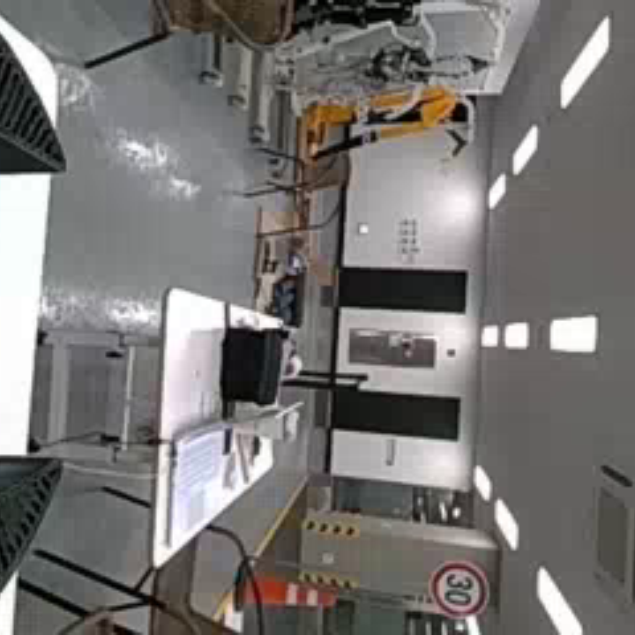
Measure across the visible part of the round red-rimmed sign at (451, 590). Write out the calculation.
True span: about 45.9 cm
Edge pixels: (429, 590), (488, 590)
Apparent span = 488 - 429 = 59 px
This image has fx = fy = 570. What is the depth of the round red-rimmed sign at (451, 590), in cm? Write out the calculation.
Depth = focal length * true span / apparent span = 570 * 45.9 / 59 = 443.4 cm
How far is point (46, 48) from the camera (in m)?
1.903
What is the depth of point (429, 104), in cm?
595.1
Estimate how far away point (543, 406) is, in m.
5.933
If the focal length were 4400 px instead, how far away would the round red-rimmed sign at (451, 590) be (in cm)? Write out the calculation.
Depth = focal length * true span / apparent span = 4400 * 45.9 / 59 = 3423.1 cm
